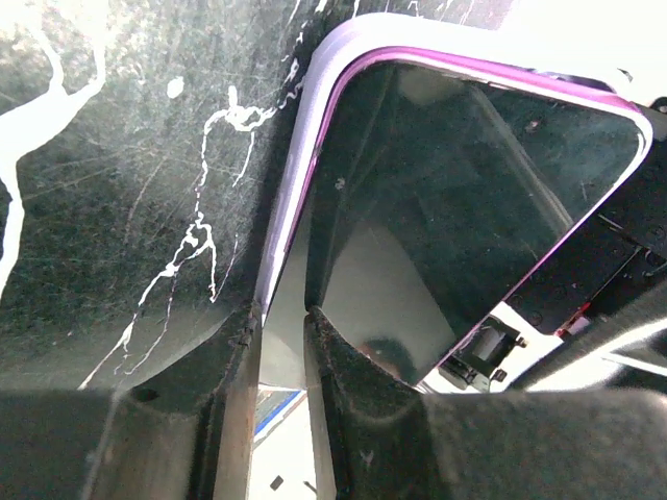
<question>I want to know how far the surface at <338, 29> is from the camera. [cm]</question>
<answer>Looks like 9.2 centimetres.</answer>
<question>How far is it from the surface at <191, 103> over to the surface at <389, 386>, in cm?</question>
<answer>Estimated: 5.9 centimetres.</answer>
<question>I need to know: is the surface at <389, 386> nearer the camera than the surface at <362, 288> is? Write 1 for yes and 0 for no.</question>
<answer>1</answer>
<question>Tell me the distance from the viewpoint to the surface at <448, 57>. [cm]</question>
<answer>The camera is 9.0 centimetres from the surface at <448, 57>.</answer>
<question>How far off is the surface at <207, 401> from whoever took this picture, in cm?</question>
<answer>Maybe 6.6 centimetres.</answer>
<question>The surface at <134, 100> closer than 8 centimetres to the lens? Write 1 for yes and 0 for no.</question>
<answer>1</answer>
